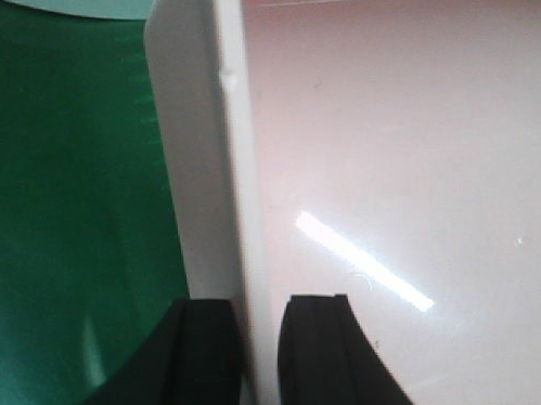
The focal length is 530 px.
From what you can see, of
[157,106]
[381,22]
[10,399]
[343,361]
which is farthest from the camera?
[10,399]

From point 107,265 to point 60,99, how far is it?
0.118m

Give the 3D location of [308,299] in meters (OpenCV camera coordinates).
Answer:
(0.007, 0.019, 0.102)

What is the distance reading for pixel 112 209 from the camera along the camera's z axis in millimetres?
334

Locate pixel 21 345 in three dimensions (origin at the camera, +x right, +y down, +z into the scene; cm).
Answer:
(-13.9, 8.0, 29.9)

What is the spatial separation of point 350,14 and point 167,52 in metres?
0.110

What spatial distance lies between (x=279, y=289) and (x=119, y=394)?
0.393 ft

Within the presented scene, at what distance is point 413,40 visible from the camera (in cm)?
23.2

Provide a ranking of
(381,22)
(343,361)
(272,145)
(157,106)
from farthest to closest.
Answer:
(381,22), (272,145), (157,106), (343,361)

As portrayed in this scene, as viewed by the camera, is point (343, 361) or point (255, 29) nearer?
point (343, 361)

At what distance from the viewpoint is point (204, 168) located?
0.119 m

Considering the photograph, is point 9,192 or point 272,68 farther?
point 9,192

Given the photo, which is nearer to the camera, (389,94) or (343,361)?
(343,361)

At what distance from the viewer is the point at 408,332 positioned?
22.0cm

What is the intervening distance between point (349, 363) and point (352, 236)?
12.8 cm

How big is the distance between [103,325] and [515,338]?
219 millimetres

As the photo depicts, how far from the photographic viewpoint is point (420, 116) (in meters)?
0.230

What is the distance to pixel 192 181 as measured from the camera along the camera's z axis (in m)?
0.135

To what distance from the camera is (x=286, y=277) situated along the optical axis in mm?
197

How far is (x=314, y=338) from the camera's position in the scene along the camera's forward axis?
0.301 ft

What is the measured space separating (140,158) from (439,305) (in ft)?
0.697

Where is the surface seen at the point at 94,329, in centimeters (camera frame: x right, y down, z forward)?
(-10.2, 7.4, 31.2)

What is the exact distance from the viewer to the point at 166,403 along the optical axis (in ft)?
0.255
